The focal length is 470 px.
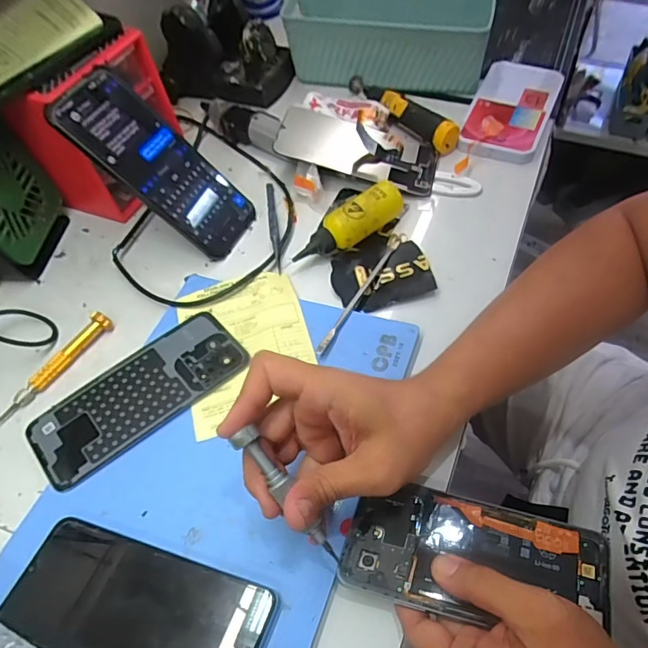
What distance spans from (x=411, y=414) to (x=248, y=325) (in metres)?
0.195

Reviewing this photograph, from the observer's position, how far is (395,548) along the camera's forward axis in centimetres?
27.8

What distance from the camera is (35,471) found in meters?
0.374

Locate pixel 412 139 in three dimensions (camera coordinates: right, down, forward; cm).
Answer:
(11.0, -20.4, 57.1)

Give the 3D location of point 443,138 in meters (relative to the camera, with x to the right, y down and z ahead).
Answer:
(0.136, -0.195, 0.535)

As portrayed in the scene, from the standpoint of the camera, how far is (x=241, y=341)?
41.2 centimetres

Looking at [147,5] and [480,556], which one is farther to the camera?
[147,5]

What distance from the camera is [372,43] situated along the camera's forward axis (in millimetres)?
606

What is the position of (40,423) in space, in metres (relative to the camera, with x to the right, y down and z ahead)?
(-0.216, 0.083, 0.395)

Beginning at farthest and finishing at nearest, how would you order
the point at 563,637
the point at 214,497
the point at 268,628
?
the point at 214,497 > the point at 268,628 > the point at 563,637

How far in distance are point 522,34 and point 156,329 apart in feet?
2.048

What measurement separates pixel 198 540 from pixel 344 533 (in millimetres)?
99

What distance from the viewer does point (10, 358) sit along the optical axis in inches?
17.45

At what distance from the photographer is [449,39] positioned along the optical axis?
0.574 meters

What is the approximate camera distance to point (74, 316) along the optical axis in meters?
0.470

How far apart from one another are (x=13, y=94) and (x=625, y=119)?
1402mm

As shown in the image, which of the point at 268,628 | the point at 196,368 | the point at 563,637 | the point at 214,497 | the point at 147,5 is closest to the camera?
the point at 563,637

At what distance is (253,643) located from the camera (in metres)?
0.263

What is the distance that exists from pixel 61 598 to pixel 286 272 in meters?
0.306

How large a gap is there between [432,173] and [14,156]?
0.397 meters

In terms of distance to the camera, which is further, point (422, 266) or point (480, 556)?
point (422, 266)

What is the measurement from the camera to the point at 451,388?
29.6 centimetres
